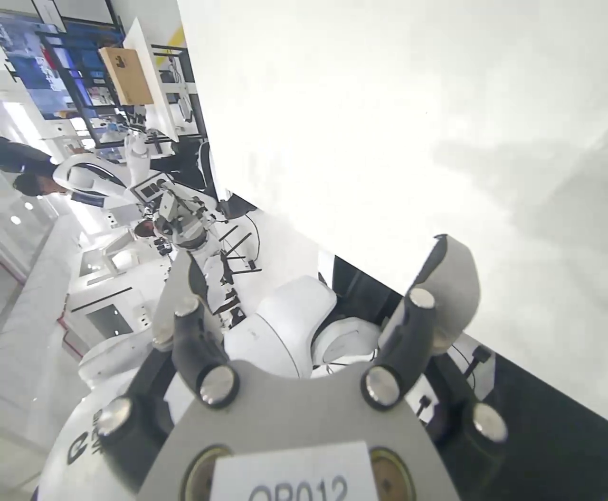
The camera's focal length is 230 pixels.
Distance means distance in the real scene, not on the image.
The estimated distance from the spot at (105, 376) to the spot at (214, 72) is 0.743 m.
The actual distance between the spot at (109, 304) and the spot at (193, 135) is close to 4.664 m.
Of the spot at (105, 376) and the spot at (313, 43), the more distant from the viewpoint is the spot at (105, 376).
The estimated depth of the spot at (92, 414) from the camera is 0.349 m.
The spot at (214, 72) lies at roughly 0.484 m from the camera.
